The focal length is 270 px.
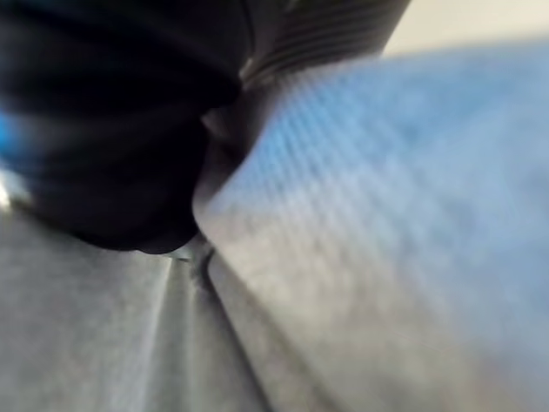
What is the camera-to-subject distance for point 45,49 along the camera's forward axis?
3.3 cm

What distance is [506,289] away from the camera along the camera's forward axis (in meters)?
0.031

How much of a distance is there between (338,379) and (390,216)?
31 mm

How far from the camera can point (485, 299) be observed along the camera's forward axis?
0.033 m

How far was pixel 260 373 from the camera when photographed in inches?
2.33

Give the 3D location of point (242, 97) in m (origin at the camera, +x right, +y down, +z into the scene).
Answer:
(-0.008, -0.026, 0.069)

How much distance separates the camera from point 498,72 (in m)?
0.031

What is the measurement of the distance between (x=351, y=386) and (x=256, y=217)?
3.4 centimetres

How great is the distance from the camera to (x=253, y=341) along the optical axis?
61mm

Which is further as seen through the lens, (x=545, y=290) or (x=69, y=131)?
(x=69, y=131)

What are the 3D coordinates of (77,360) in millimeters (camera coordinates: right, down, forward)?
(-34, 26, 45)

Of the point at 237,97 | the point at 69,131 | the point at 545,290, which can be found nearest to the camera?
the point at 545,290

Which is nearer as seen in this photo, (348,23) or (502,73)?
(502,73)

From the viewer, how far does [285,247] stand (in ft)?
0.156

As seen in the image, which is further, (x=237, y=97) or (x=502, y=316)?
(x=237, y=97)

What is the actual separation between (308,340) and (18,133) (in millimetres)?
59

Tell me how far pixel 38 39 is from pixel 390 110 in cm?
4.7

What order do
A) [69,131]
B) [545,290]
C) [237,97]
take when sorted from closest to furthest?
[545,290] < [69,131] < [237,97]

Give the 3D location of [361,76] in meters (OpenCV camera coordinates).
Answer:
(0.012, -0.018, 0.039)

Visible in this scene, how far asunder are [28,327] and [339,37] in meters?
0.078

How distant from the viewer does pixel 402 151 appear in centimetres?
4.2

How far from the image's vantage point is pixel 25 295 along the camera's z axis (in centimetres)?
4.1
